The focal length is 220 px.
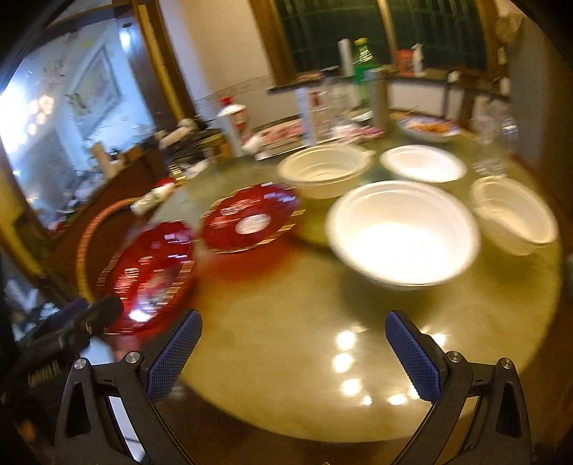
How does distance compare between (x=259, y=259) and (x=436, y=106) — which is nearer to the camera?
(x=259, y=259)

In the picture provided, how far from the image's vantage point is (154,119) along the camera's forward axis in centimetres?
131.7

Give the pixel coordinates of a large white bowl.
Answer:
(404, 233)

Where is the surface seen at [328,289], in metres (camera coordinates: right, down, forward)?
(0.046, 0.056, 0.272)

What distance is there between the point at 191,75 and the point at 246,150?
1.742 metres

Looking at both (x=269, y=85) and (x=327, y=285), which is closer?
(x=327, y=285)

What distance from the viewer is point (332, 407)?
174mm

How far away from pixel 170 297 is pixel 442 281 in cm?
28.6

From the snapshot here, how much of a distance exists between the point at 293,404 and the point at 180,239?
0.278m

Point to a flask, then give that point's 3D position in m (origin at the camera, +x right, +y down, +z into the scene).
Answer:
(379, 100), at (0.231, -0.388, 0.461)

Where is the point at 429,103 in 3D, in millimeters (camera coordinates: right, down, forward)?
(1000, -1036, 1126)

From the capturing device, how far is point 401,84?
1.127 meters

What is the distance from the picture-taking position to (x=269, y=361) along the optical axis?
0.735 ft

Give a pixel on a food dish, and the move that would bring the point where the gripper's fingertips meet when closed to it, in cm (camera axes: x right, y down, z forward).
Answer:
[429,127], offset (39.1, -37.4, 34.3)

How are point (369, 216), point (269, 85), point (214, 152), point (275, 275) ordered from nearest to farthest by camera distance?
point (369, 216) < point (275, 275) < point (214, 152) < point (269, 85)

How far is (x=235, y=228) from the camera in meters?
0.347

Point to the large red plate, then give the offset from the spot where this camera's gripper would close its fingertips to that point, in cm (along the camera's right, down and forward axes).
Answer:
[150,271], offset (-24.5, 0.8, 19.1)

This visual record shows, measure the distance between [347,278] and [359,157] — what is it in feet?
0.677

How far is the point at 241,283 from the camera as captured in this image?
312 millimetres

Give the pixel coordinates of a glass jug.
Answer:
(494, 125)

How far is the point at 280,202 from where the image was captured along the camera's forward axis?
339mm

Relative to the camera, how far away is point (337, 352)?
0.705ft
